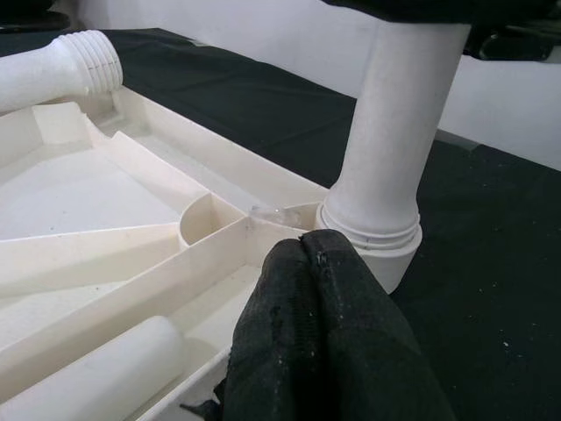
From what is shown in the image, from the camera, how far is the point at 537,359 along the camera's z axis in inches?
7.14

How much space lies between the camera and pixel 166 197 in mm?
241

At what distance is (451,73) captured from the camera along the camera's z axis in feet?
0.463

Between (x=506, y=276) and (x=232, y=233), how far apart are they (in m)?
0.175

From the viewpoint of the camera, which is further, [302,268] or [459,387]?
[459,387]

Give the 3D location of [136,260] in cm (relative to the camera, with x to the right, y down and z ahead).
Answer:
(-7.5, 2.4, 18.1)

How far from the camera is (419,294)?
0.207m

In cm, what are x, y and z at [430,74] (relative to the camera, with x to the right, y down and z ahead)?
(5.7, -5.4, 13.9)

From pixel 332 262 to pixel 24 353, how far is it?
0.398 feet

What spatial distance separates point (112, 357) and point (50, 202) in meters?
0.148

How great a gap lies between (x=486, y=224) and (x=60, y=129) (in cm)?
34.7

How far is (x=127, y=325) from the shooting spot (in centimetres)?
15.2

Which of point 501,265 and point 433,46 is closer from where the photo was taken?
point 433,46

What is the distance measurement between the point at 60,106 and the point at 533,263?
0.376m

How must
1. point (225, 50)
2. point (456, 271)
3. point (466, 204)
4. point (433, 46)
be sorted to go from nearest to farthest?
1. point (433, 46)
2. point (456, 271)
3. point (466, 204)
4. point (225, 50)

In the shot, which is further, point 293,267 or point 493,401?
point 493,401

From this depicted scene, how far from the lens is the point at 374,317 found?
62 mm

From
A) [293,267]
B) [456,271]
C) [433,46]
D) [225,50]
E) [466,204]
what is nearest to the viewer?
[293,267]

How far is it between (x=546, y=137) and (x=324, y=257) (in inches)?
14.84

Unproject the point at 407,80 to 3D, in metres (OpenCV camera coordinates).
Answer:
(0.049, -0.053, 0.143)

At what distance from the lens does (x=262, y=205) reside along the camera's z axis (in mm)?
246

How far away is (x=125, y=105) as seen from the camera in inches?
12.82

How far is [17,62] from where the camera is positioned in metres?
0.275
